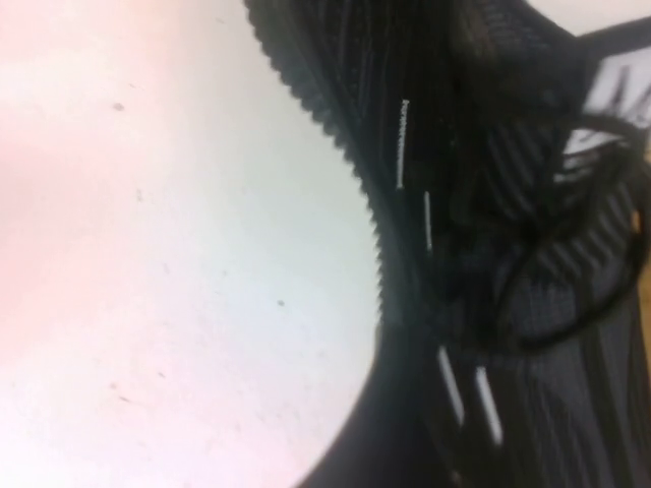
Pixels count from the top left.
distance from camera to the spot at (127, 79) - 0.50m
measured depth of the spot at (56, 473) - 0.39m
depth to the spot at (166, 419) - 0.41m
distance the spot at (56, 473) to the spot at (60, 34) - 0.34m
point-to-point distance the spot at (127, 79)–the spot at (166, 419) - 0.27m
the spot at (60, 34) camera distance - 0.50m
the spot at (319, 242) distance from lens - 0.48m
